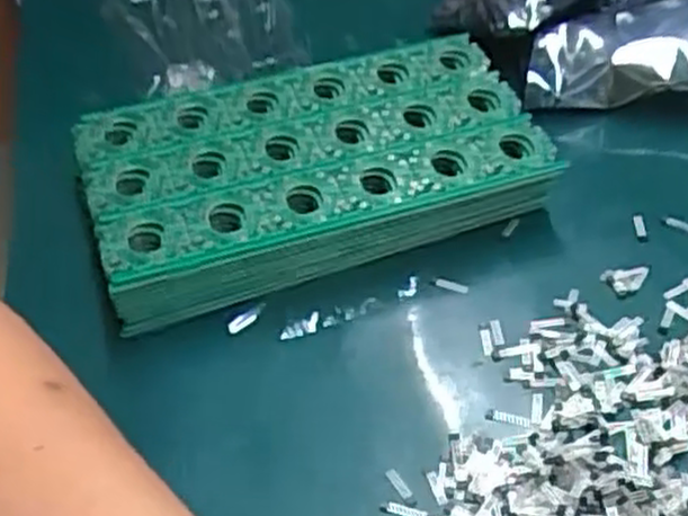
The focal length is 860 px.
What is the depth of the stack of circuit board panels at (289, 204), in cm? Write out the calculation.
Edge pixels: (91, 232), (517, 97)
True size ≈ 21.8 cm
Size in pixels = √((517 − 91)² + (232 − 97)²) = 447 px
Distance = focal length × true size / size in pixels = 860 × 21.8 / 447 = 41.9 cm
